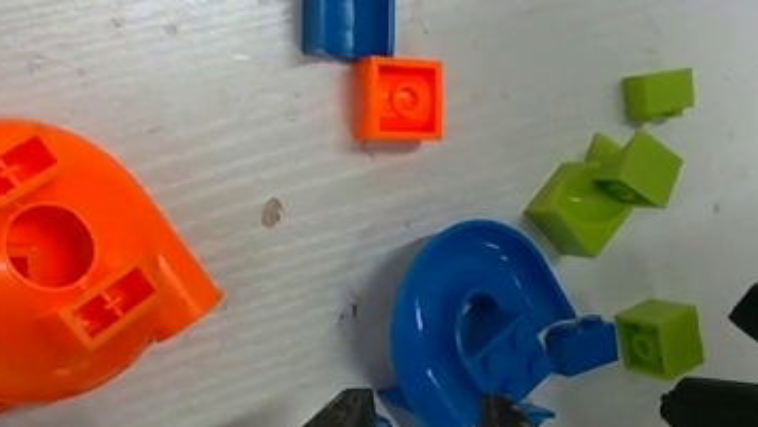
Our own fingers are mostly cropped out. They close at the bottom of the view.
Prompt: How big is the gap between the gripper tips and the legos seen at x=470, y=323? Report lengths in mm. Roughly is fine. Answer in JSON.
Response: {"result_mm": 33}

